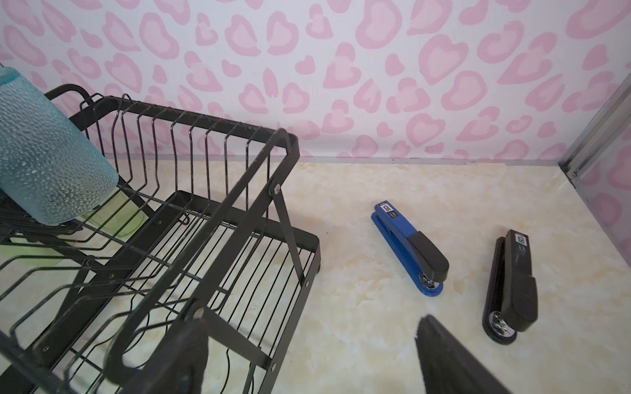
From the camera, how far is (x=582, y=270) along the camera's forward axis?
377 millimetres

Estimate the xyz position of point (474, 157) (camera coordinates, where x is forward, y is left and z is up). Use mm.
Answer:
(549, -343, 81)

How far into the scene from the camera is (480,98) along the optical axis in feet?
1.498

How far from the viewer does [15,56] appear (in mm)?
497

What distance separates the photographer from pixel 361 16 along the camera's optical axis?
0.388 m

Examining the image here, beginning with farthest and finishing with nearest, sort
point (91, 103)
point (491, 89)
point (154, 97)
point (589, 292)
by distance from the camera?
1. point (154, 97)
2. point (491, 89)
3. point (589, 292)
4. point (91, 103)

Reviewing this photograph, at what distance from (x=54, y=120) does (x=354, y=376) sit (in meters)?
0.403

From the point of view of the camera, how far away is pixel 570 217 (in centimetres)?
43.0

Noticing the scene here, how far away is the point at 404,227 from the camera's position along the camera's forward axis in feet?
1.281

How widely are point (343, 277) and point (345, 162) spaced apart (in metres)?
0.244

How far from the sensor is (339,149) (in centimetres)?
57.7

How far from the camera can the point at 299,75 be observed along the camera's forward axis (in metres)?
0.465

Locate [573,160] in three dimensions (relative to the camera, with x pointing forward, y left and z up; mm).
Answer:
(503, -506, 68)

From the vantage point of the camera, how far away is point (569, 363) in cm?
31.3

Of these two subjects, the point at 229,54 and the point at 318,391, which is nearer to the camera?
the point at 318,391

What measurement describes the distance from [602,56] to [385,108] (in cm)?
32.2

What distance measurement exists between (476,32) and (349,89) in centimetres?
20.8

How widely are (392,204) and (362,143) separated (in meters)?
0.154

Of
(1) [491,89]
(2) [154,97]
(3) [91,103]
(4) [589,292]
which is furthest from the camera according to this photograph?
(2) [154,97]

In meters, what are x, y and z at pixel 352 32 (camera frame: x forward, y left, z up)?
(0.405, -0.060, 0.253)

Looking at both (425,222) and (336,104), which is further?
(336,104)

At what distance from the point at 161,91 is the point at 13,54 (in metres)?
0.303

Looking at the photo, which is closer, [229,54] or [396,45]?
[396,45]
